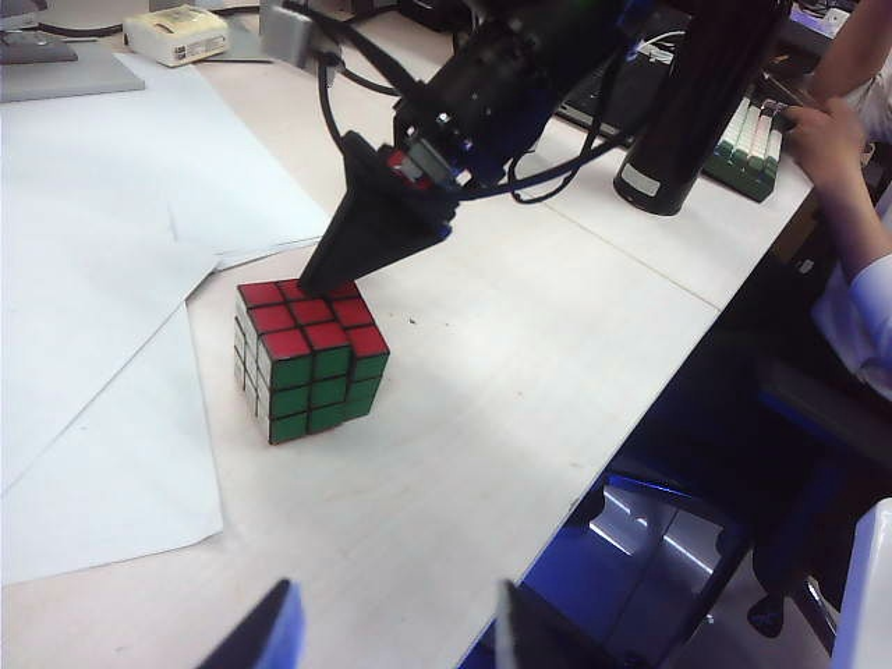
Is the gap between the fingertips and the cube seen at x=311, y=351 smaller than 41 cm? Return JSON.
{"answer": true}

